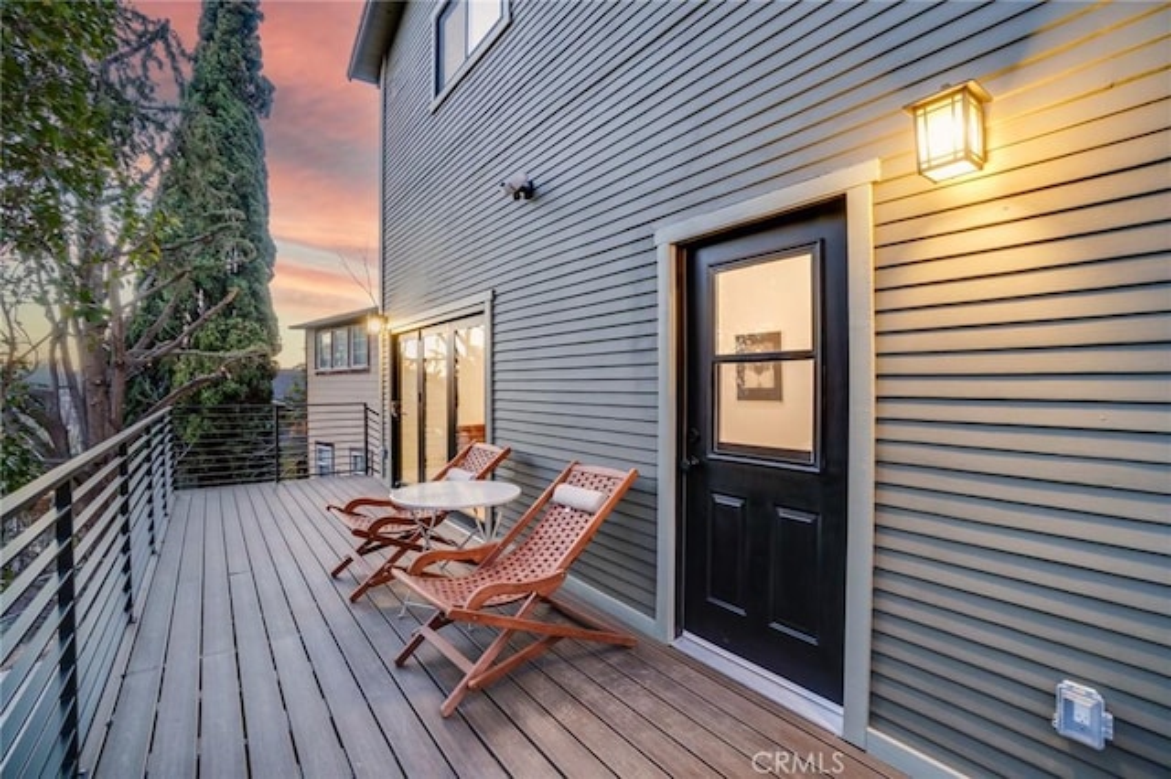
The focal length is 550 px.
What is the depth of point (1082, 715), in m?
1.556
